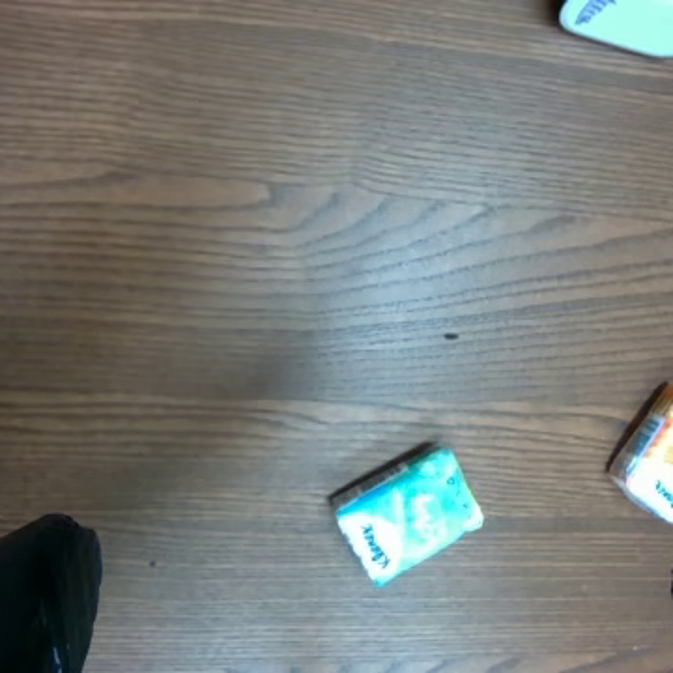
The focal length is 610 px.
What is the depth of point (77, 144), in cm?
32.7
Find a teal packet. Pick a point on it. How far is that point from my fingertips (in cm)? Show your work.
Where the fingertips would meet: at (375, 553), depth ≈ 9.5 cm
Teal packet: at (408, 511), depth ≈ 34.1 cm
Forward = object depth - fingertip depth = 34.1 - 9.5 = 24.6 cm
Right of the fingertips ≈ 1.6 cm
Down from the fingertips ≈ 6.3 cm
Total distance = √(forward² + right² + down²) = √(24.6² + 1.6² + 6.3²) = 25.4 cm
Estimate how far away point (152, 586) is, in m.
0.347
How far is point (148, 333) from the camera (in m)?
0.339
